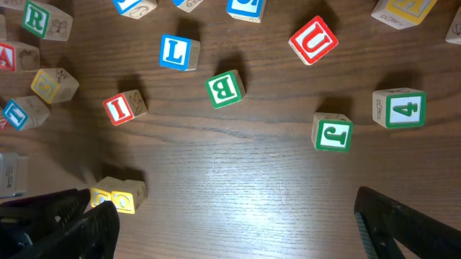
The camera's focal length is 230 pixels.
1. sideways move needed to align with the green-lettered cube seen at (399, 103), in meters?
right by 0.146 m
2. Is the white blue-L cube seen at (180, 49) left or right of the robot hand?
left
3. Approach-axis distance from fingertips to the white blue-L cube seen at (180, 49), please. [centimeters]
16.3 cm
